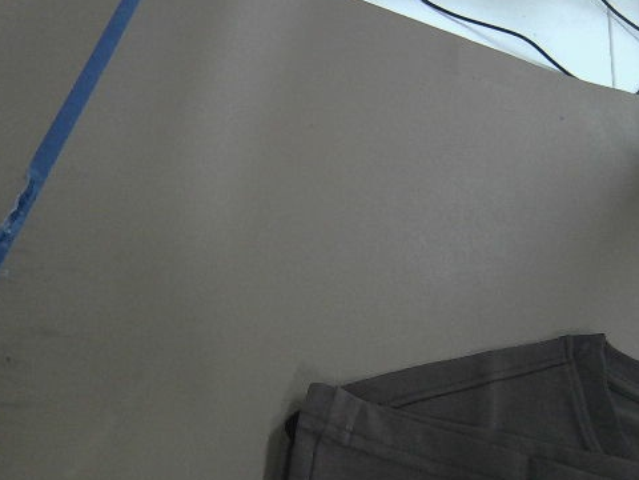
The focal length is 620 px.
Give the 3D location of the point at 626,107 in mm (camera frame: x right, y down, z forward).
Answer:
(212, -92, 434)

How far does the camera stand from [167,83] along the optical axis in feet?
1.106

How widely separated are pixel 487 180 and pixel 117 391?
0.779 ft

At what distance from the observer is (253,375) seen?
277 mm

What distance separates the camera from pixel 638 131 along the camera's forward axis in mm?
426

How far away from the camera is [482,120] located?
1.286 ft

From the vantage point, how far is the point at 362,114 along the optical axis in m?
0.367

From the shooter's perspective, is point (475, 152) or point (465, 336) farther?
point (475, 152)

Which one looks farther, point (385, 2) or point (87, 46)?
point (385, 2)

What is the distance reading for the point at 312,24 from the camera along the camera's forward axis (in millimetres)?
389

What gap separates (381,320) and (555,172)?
163 millimetres

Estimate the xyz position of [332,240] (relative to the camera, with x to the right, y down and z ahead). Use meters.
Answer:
(0.007, 0.000, 0.321)

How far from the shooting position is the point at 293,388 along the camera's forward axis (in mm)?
279

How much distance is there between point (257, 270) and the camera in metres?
0.301

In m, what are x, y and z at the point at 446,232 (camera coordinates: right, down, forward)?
(0.070, -0.004, 0.344)

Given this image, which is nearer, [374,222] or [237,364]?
[237,364]

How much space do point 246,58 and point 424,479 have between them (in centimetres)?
24.6

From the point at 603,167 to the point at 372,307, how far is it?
7.81 inches

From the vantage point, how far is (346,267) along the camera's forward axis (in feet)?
1.036

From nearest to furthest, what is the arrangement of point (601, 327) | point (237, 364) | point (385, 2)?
point (237, 364)
point (601, 327)
point (385, 2)

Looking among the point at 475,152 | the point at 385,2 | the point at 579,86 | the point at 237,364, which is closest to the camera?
the point at 237,364

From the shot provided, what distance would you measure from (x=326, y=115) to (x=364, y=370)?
149 mm

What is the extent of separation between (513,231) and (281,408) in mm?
172
